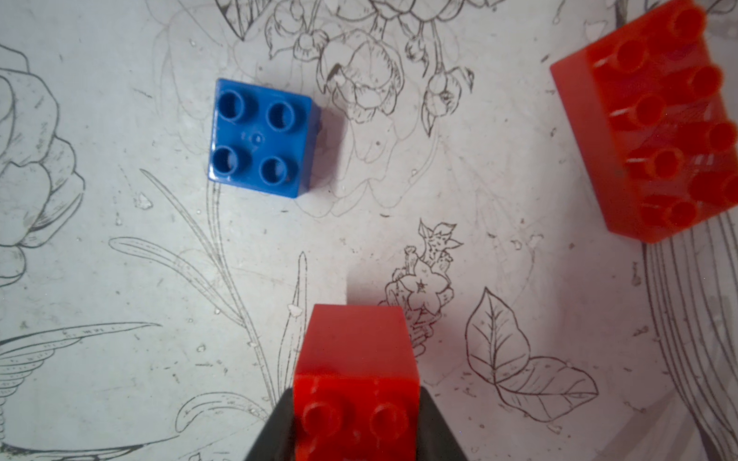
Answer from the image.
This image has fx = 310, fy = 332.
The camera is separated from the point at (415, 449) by three inches.
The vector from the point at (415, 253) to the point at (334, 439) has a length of three inches.
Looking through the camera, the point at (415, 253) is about five inches away.
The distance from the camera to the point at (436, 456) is three inches.
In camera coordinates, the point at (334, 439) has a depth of three inches.
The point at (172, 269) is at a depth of five inches.
